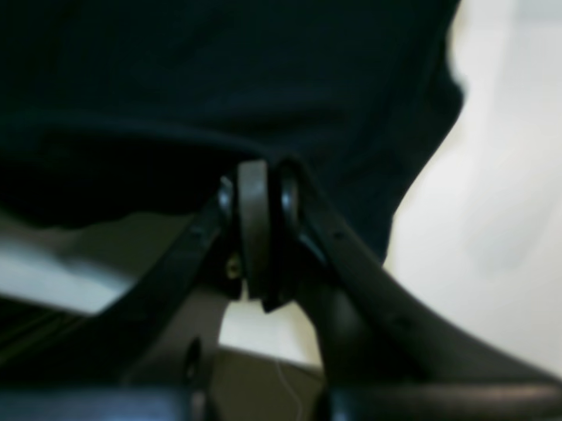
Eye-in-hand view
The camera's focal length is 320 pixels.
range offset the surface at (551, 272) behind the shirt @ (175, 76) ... 0.059 m
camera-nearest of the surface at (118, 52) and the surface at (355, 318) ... the surface at (355, 318)
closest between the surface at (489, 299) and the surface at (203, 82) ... the surface at (203, 82)
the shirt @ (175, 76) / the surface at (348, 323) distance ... 0.180 m
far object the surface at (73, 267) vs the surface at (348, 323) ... the surface at (73, 267)
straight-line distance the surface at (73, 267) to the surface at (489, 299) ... 0.279 m
